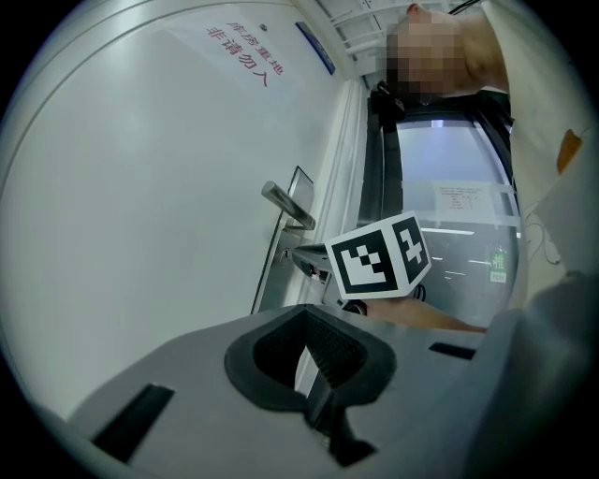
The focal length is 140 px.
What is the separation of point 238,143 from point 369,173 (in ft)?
2.272

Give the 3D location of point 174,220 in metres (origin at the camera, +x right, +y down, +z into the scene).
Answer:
(-0.157, -0.023, 0.141)

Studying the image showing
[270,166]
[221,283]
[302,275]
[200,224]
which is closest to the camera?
[200,224]

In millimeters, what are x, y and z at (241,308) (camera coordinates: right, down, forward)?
(-105, 122, 223)

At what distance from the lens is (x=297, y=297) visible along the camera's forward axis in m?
0.302

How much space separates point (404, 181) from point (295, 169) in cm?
69.6

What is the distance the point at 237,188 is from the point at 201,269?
13.4 cm

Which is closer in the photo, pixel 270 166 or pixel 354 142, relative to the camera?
pixel 270 166

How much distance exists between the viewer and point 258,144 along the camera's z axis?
22.3cm

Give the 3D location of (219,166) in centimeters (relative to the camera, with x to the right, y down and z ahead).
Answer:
(-12.0, -10.6, 17.8)

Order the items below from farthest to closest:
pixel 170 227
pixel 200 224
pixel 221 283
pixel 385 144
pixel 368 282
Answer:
pixel 385 144 → pixel 221 283 → pixel 200 224 → pixel 170 227 → pixel 368 282

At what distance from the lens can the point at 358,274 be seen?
4.68 inches

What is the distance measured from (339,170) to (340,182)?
0.133 feet

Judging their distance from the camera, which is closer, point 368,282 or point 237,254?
point 368,282

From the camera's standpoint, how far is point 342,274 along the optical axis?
131mm

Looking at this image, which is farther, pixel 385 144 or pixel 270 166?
pixel 385 144

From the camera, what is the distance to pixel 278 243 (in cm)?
27.2

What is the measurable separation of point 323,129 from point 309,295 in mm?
489

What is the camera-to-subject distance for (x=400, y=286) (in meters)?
0.095

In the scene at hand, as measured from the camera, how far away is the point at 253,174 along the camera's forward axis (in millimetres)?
224

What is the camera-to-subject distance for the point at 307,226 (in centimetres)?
26.5

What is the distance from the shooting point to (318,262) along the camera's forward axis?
196 mm

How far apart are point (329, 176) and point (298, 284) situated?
0.976 feet
